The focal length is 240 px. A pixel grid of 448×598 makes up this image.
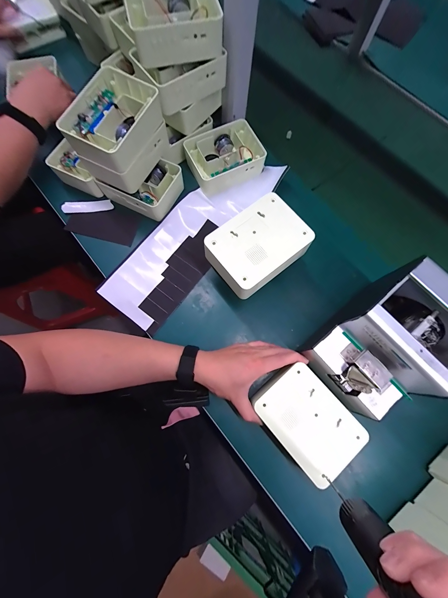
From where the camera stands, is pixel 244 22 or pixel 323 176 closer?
pixel 244 22

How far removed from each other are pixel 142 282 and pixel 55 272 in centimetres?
47.8

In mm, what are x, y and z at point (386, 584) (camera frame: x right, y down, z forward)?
(113, 199, 164)

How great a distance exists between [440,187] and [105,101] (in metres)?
0.704

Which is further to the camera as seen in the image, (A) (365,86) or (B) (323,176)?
(A) (365,86)

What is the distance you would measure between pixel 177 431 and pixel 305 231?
464mm

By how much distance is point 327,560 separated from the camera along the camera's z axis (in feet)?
0.734

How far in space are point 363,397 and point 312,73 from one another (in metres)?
0.662

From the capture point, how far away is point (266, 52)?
16.71 inches

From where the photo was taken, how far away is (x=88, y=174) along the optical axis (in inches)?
18.21

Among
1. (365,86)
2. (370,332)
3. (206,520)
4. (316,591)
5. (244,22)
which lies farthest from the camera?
(365,86)

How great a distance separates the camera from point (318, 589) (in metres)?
0.209

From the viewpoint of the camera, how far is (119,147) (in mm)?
356

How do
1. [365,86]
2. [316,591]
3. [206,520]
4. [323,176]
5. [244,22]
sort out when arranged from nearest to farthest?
[316,591]
[244,22]
[206,520]
[323,176]
[365,86]

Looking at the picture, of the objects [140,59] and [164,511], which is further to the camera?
[164,511]

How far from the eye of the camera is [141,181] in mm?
438

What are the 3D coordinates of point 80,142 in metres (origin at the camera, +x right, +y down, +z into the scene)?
(-0.218, -0.238, 0.358)

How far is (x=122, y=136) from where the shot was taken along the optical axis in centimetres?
35.9

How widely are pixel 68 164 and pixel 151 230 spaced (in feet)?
0.694

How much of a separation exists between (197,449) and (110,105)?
0.651m

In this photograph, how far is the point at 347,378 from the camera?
0.328 metres

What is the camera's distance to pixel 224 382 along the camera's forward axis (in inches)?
13.42

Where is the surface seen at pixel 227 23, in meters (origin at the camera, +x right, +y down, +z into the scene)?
(0.006, -0.424, 0.363)
